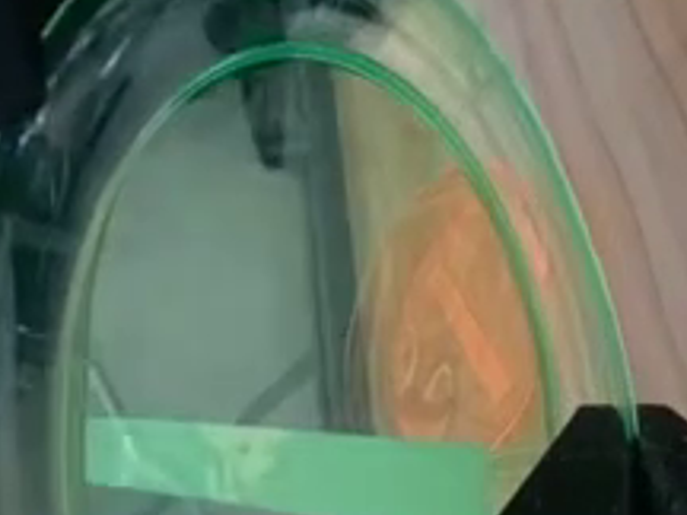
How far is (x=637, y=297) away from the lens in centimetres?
39.2

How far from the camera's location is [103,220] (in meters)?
0.19

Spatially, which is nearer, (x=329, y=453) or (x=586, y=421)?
(x=586, y=421)

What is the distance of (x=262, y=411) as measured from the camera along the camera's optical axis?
0.561 ft

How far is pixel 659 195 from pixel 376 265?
27.1 centimetres

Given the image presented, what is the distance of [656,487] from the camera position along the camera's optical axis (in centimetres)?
8.1

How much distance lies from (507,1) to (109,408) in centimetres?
40.3

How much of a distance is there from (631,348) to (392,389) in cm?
25.6

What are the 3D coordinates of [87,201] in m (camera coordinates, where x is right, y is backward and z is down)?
(-0.043, -0.193, -0.010)

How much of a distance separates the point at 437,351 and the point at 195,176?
0.06 meters

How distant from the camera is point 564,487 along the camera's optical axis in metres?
0.08

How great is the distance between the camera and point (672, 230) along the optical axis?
38.5 centimetres

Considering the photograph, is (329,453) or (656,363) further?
(656,363)

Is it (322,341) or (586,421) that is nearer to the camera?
(586,421)

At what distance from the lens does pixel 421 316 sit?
149 mm

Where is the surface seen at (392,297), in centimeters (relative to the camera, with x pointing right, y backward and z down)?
(0.8, -15.4, 0.6)

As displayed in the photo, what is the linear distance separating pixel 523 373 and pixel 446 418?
16mm

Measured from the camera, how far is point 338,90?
0.16 meters

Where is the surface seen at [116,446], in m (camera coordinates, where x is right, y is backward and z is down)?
(-0.038, -0.188, 0.033)

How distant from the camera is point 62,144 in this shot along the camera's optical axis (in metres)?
0.19

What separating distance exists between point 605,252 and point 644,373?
6.0cm

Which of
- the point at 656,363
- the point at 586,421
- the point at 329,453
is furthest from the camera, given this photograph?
the point at 656,363

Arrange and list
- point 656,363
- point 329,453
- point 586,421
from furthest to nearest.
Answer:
1. point 656,363
2. point 329,453
3. point 586,421
